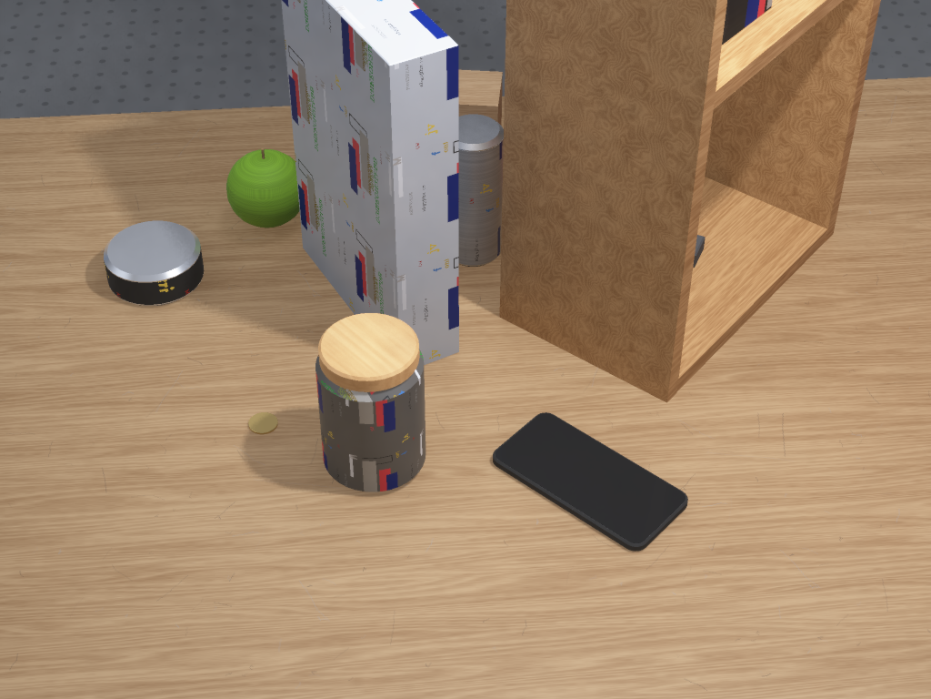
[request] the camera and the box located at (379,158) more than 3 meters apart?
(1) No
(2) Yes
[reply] 1
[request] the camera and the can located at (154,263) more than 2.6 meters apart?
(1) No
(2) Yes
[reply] 1
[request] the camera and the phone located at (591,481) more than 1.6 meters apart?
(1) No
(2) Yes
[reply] 1
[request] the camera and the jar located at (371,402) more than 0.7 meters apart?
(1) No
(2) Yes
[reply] 2
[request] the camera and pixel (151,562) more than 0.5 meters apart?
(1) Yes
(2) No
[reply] 1
